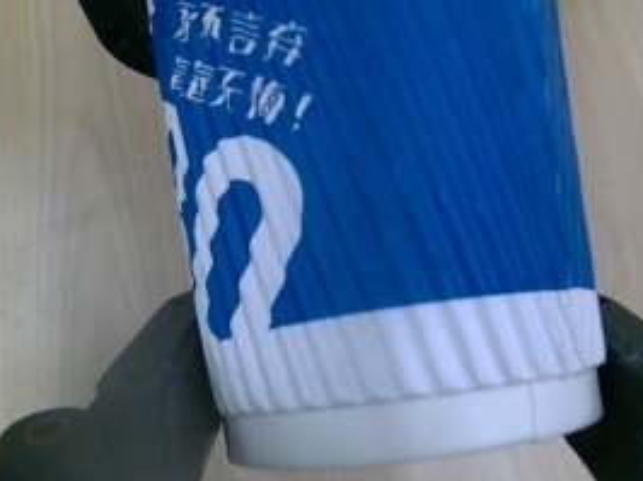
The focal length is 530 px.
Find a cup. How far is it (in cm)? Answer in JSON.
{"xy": [368, 117], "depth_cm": 5.8}
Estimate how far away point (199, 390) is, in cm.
7.9
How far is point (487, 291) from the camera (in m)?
0.060
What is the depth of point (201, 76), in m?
0.063
